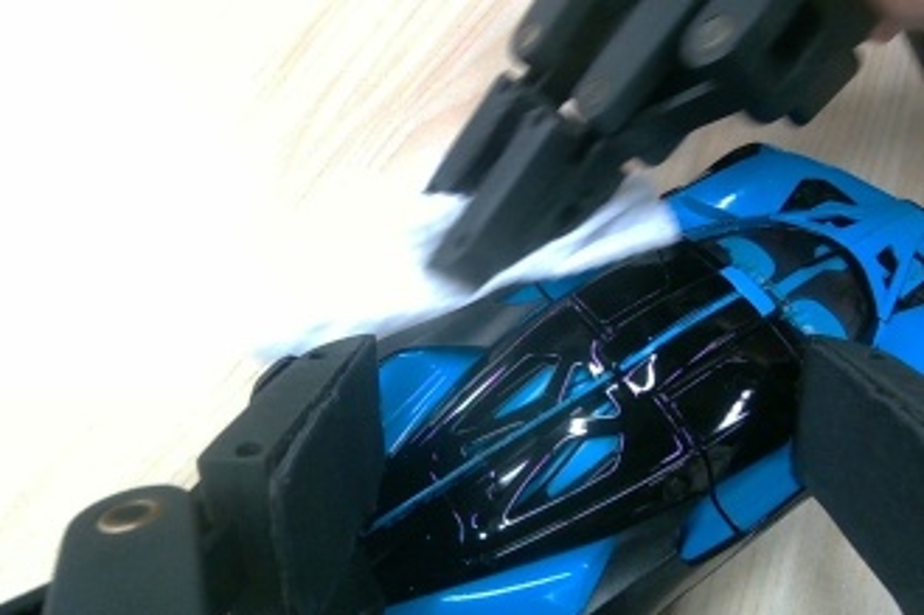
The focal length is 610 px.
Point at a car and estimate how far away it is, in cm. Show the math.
Position in the image: (591, 397)
Endpoints: (582, 273), (731, 553)
Size in pixels = √((731 - 582)² + (553 - 273)²) = 317 px
Real size ≈ 5.5 cm
Distance from the camera = focal length × real size / size in pixels = 610 × 5.5 / 317 = 10.6 cm
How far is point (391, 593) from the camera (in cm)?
8.3
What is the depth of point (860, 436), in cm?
7.5
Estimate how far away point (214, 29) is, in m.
0.20
